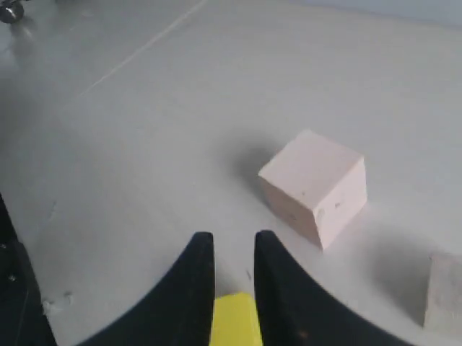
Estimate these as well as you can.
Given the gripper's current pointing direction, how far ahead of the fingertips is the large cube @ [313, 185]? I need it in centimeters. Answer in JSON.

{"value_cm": 23.1}

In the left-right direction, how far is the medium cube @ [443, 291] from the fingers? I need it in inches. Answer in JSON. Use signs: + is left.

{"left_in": -7.0}

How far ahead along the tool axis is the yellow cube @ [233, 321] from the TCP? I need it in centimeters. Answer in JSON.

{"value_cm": 15.2}

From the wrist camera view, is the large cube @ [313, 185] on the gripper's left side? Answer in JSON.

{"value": false}

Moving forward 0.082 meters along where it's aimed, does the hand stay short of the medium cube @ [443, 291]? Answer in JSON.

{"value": true}

